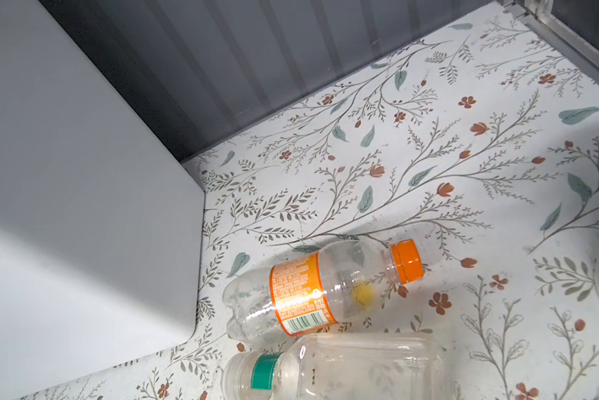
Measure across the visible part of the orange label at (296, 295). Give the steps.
Real span ~ 4.0 cm
Opposite edges: (272, 302), (323, 289)
Apparent span = sqrt((323 - 272)**2 + (302 - 289)**2) = 53 px
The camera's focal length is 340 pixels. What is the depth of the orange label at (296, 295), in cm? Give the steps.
Depth = focal length * real span / apparent span = 340 * 4.0 / 53 = 25.7 cm
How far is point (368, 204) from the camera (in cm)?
34.3
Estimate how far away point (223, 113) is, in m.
0.499
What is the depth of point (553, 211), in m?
0.274
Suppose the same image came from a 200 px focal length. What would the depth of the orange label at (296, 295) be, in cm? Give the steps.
Depth = focal length * real span / apparent span = 200 * 4.0 / 53 = 15.1 cm
